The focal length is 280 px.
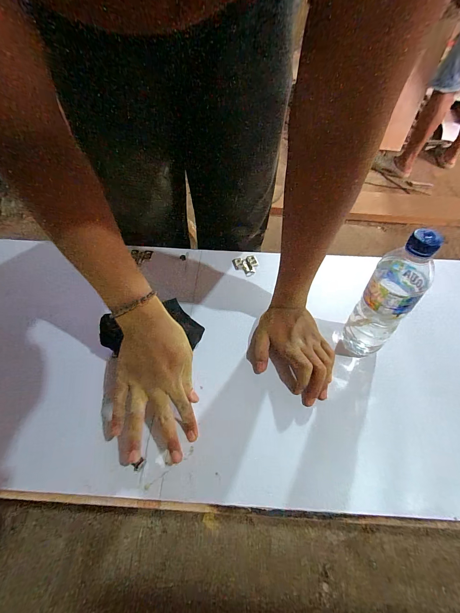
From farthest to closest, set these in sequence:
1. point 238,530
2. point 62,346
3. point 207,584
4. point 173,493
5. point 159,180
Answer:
point 238,530
point 207,584
point 159,180
point 62,346
point 173,493

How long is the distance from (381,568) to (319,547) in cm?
14.3

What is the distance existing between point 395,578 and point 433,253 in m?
0.770

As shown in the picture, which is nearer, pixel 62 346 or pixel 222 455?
pixel 222 455

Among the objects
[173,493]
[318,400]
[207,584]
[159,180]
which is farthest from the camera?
[207,584]

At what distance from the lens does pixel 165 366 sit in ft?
1.207

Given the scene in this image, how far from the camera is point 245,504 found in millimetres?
346

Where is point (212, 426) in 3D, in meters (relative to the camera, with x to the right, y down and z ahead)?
(-0.025, 0.172, 0.404)

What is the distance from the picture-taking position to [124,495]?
0.352 meters

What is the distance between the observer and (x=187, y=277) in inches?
23.18

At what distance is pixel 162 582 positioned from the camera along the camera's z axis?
0.636 meters

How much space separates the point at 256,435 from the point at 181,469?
0.110 metres

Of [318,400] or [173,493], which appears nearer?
[173,493]

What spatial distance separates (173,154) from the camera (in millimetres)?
554

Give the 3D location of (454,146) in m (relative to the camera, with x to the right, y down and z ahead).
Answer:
(1.606, -1.142, 2.005)

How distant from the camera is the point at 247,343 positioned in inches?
19.16

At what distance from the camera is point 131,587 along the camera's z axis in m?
0.625

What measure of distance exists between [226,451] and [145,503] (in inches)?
4.65

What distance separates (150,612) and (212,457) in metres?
0.527

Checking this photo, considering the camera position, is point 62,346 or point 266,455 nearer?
point 266,455

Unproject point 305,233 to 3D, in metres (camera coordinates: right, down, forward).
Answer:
(0.102, -0.098, 0.376)

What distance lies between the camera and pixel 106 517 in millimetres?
696

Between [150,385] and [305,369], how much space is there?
22.3 centimetres
